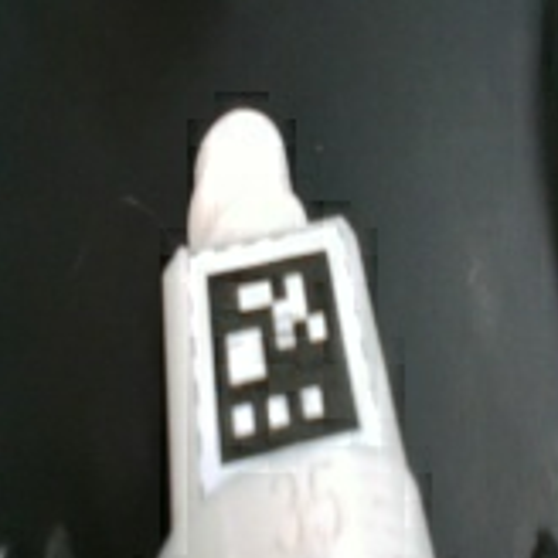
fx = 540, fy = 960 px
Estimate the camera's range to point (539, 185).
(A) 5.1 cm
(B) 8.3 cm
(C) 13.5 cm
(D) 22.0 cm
(C)

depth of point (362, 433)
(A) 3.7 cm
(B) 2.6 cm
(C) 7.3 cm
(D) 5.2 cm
(C)

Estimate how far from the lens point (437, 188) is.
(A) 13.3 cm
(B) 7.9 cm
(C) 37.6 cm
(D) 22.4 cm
(A)

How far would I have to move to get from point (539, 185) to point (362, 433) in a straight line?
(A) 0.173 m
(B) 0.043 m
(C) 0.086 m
(C)

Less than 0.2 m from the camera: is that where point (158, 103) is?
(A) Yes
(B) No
(A)

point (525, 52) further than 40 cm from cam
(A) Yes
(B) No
(B)

